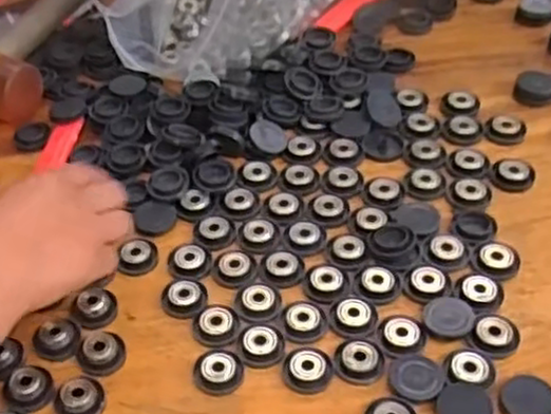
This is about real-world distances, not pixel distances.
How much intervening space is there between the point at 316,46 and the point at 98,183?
31.6cm

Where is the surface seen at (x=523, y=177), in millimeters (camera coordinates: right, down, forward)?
(188, -21, 609)

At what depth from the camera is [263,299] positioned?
1.728 ft

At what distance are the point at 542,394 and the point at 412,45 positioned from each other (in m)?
0.380

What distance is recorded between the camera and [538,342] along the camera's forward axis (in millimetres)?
508

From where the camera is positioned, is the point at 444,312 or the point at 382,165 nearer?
the point at 444,312

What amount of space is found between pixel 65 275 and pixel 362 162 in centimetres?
28.1

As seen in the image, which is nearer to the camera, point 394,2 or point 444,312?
point 444,312

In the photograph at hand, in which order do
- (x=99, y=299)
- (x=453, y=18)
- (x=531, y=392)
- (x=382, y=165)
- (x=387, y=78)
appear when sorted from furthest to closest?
(x=453, y=18) > (x=387, y=78) > (x=382, y=165) > (x=99, y=299) > (x=531, y=392)

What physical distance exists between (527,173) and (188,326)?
28.7cm

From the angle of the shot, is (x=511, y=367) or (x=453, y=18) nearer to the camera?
(x=511, y=367)

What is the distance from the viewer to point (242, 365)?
0.492m

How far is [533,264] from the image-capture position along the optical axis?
55.7 centimetres

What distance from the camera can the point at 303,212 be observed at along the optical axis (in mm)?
590

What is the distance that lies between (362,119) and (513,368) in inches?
9.94

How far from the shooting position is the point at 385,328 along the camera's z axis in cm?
51.0

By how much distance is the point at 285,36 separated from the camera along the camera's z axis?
726mm

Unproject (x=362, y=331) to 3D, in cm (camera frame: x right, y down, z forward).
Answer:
(5.7, 8.3, 51.1)

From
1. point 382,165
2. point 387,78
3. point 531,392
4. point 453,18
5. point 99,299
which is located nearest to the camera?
point 531,392

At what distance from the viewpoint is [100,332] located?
0.502 m

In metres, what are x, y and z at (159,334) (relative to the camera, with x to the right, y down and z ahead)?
(-0.079, 0.087, 0.516)

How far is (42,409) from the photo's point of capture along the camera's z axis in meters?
0.470

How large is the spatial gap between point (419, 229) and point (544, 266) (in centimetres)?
8.8
